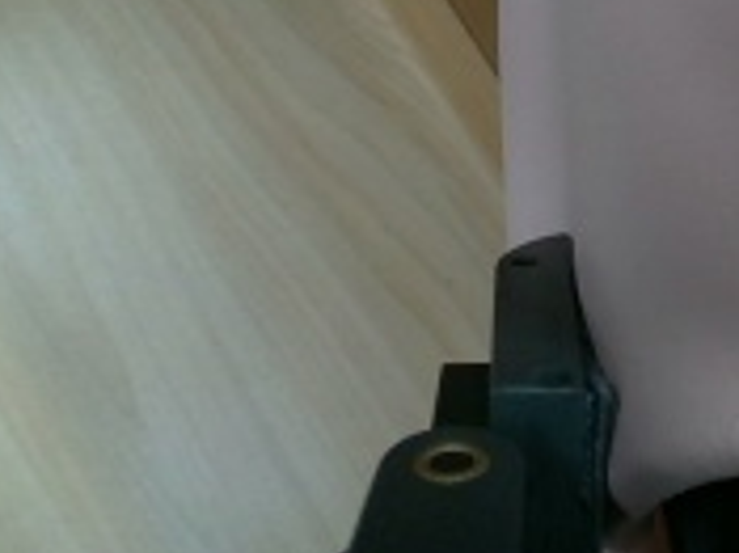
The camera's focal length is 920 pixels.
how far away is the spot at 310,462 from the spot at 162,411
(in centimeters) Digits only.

5.5

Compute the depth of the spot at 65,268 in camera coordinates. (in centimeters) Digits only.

35.0

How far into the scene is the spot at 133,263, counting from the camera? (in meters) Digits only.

0.349

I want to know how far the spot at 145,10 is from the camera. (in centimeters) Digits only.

35.1

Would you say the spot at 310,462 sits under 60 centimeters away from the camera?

Yes

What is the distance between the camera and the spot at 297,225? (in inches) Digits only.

13.6

